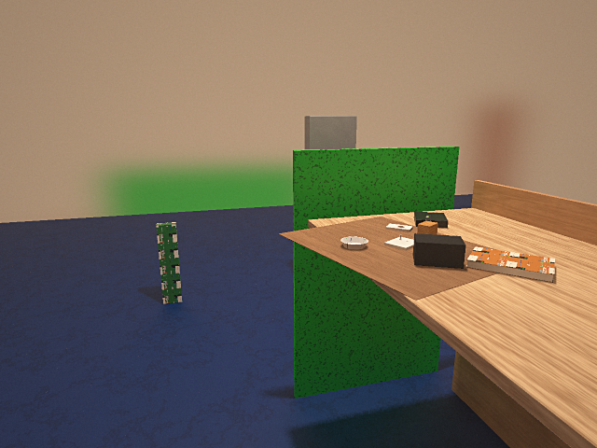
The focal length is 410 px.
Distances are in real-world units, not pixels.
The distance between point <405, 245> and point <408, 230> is 17.6 centimetres.
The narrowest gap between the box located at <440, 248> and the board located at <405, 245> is 3.9 centimetres.
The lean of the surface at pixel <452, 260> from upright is 0 degrees.
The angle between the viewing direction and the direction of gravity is 75 degrees.
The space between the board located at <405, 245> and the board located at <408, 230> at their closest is 8.8 centimetres.
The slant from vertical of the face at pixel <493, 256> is 90 degrees.
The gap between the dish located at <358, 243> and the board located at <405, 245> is 5.0 centimetres.
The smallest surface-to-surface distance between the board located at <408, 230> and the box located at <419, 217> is 3.3 centimetres.
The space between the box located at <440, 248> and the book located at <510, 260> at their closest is 0.7 centimetres.
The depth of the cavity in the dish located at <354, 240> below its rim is 1.5 centimetres.
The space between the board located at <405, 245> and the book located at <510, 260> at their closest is 14.4 centimetres.
